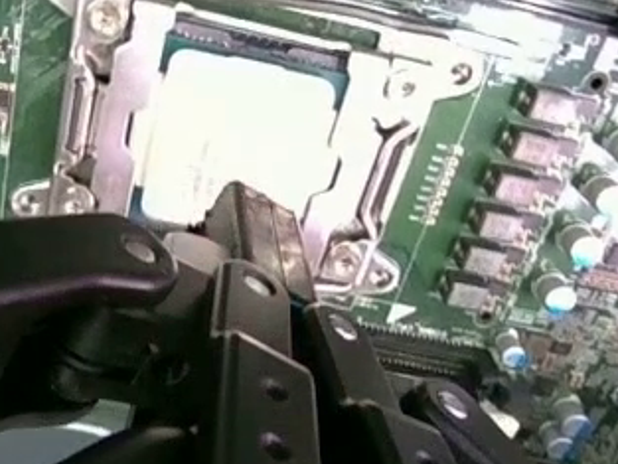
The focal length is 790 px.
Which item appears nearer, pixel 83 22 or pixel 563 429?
pixel 83 22

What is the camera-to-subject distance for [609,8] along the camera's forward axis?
0.186m

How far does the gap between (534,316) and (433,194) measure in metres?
0.049

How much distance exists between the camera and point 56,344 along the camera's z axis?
4.18 inches

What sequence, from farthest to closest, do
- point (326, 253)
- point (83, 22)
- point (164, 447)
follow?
1. point (326, 253)
2. point (83, 22)
3. point (164, 447)

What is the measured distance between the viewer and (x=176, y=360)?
0.112m

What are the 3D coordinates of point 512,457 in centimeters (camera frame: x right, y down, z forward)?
(3.0, 3.4, 12.1)

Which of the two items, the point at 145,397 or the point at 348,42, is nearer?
the point at 145,397

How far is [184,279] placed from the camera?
0.401 ft

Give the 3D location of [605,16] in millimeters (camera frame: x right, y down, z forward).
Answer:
(65, -47, 187)

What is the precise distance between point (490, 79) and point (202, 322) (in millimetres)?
110

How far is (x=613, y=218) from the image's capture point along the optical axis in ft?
0.692

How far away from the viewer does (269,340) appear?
0.356 ft

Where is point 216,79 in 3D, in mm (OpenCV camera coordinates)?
(-21, -34, 178)

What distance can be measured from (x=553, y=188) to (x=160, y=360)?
130mm

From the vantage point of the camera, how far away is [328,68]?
184mm

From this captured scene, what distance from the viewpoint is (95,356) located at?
0.107 metres

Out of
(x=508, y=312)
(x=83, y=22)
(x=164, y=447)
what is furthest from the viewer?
(x=508, y=312)

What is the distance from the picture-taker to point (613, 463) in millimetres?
253

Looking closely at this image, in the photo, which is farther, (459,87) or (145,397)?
(459,87)

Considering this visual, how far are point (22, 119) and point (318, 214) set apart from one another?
0.077 metres

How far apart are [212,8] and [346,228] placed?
6.3cm

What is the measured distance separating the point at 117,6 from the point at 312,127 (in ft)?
0.170
